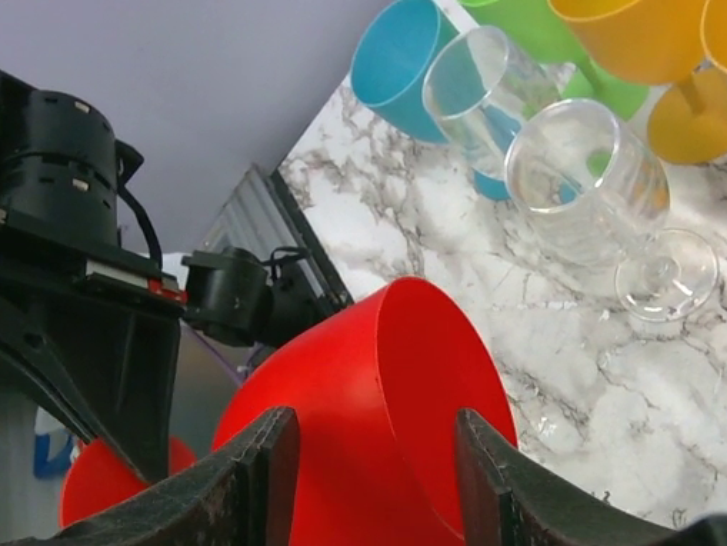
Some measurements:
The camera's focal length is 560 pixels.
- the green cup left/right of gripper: Right.
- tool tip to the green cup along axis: 296 millimeters.
